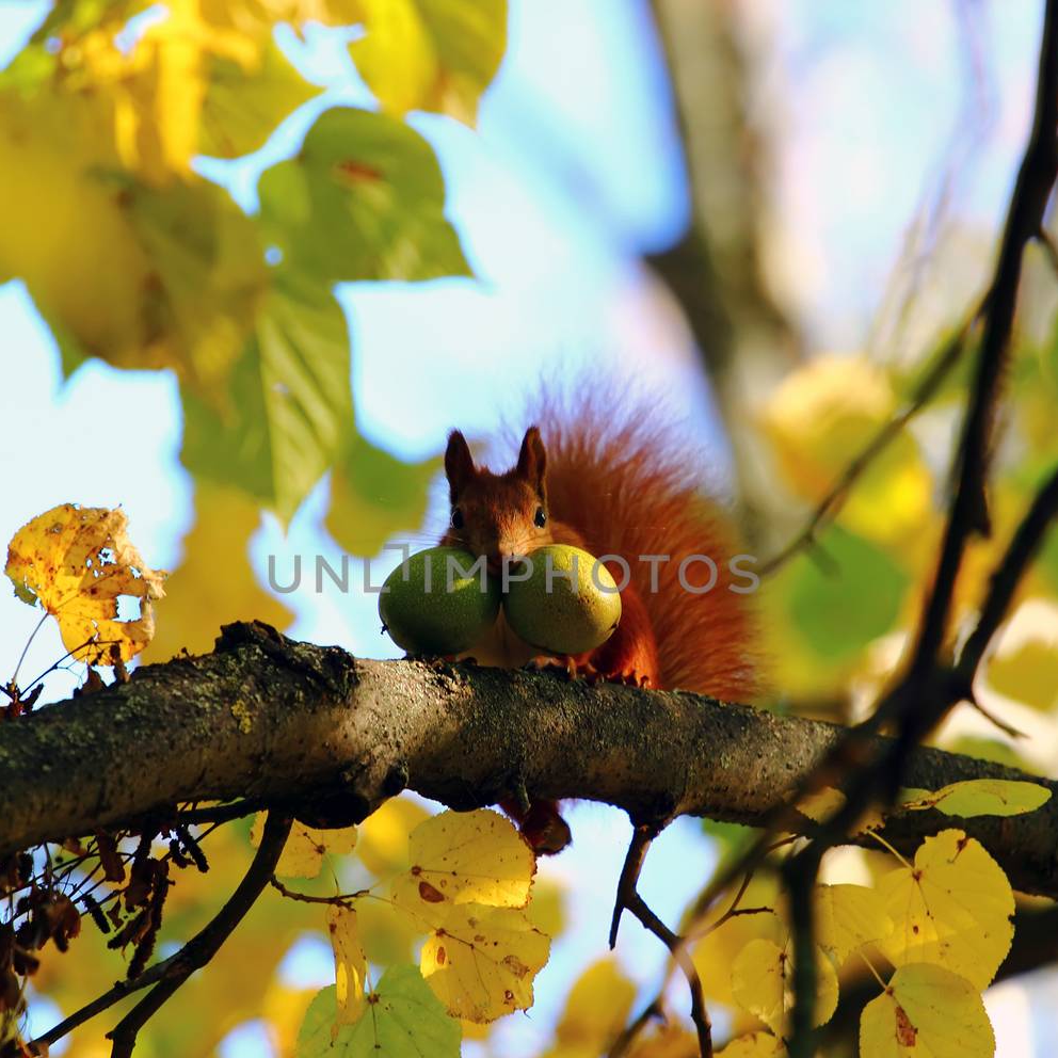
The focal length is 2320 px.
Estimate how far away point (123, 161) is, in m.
0.785
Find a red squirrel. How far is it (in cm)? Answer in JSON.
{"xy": [628, 523], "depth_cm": 93.7}
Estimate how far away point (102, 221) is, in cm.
78.5
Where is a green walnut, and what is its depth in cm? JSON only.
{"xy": [438, 603], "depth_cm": 76.7}
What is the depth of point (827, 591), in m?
1.200
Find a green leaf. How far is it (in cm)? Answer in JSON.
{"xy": [278, 401], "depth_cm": 87.9}
